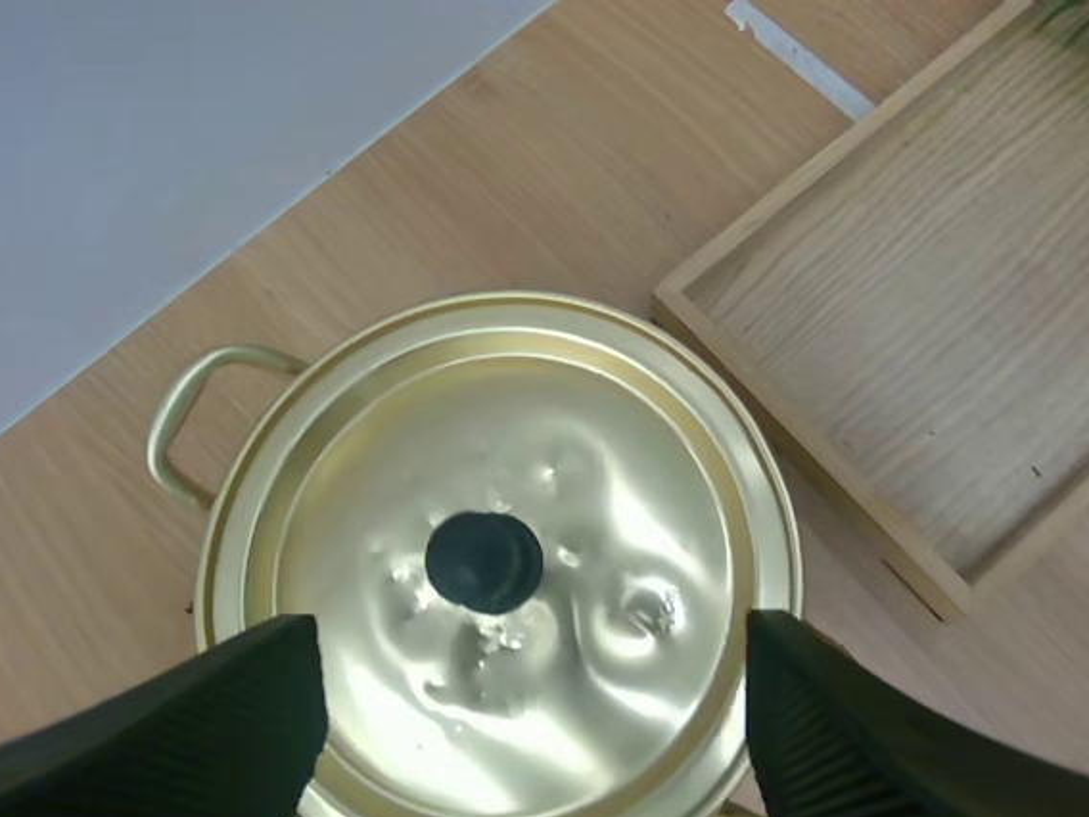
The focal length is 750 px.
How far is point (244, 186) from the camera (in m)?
0.329
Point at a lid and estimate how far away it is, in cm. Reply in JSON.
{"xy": [524, 509], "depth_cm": 21.1}
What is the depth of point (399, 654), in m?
0.206
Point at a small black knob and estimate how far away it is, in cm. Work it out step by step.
Position in the image: (486, 557)
Edge pixels: (484, 513), (484, 612)
Span in pixels = 612 − 513 = 99 px
True span ≈ 2.5 cm
Depth = focal length × true span / span in pixels = 750 × 2.5 / 99 = 18.9 cm
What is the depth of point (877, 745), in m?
0.072
